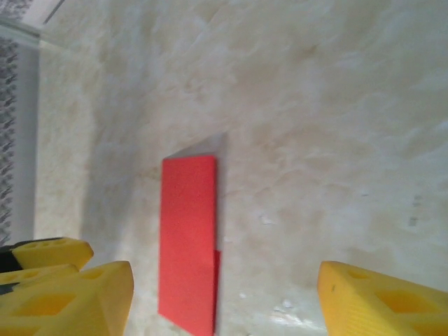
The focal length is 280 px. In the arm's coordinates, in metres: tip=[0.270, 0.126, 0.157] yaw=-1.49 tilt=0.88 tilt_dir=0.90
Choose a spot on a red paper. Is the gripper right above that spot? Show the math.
Red paper: pixel (189, 266)
Going straight down, the gripper lands at: (355, 233)
Offset right in the picture ≈ -0.180 m
Offset up in the picture ≈ -0.050 m
Picture right, in the arm's axes = (cos(yaw), sin(yaw)) = (cos(-1.49), sin(-1.49)) = (0.081, -0.997)
Picture up, in the arm's axes = (-sin(yaw), cos(yaw)) = (0.997, 0.081)
Move = offset right · picture right + offset up · picture up = -0.180 · (0.081, -0.997) + (-0.050) · (0.997, 0.081) = (-0.064, 0.175) m
Goal = tip + move = (0.270, 0.126) + (-0.064, 0.175) = (0.206, 0.301) m
Length of the move = √((-0.064)² + 0.175²) = 0.186 m
Lined up (within 0.02 m)? 0.186 ≥ 0.02, so no
